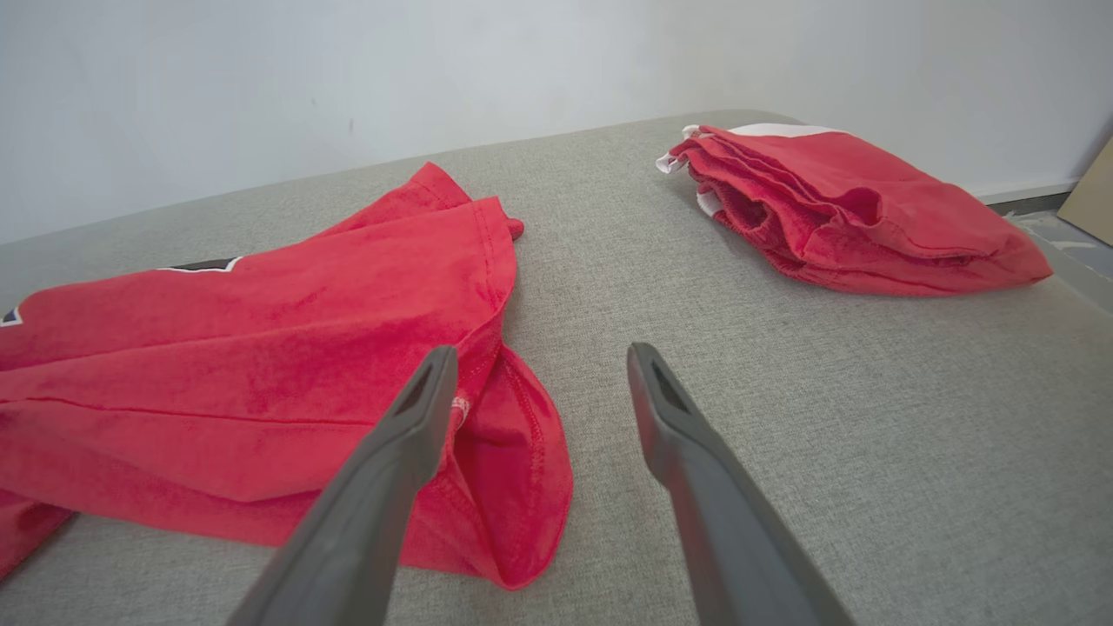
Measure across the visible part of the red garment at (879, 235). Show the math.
True span ≈ 17.9 cm
Edges: (685, 139), (988, 289)
Span in the image = √((988 − 685)² + (289 − 139)²) = 338 px
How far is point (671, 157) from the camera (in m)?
0.28
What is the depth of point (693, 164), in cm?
25.6
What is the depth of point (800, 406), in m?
0.18
